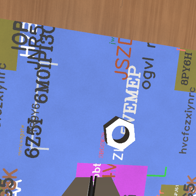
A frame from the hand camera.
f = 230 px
which farther the surface at (189, 39) vs the surface at (42, 60): The surface at (189, 39).
range to the book at (84, 88): 15.8 cm.
Euclidean the book at (84, 88)–the nut at (125, 138): 4.5 cm.
direct distance the surface at (160, 105)–the surface at (189, 39): 6.5 cm.
the nut at (125, 138) camera range: 15.9 cm.
the surface at (160, 105) z distance from camera: 16.8 cm.
depth reading for the surface at (135, 35): 18.2 cm.
distance between the surface at (11, 68) and the surface at (42, 60): 2.0 cm.
